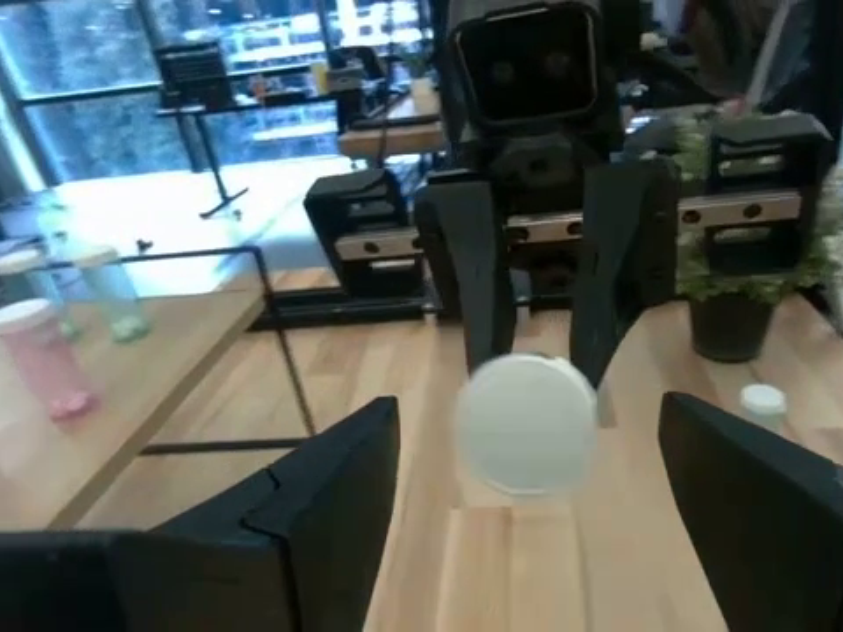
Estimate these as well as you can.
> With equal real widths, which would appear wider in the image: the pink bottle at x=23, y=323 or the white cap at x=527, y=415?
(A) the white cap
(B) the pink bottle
(A)
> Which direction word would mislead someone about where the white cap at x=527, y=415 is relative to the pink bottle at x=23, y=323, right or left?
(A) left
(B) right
(A)
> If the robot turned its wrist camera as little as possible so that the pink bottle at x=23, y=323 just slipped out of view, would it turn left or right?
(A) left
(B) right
(B)
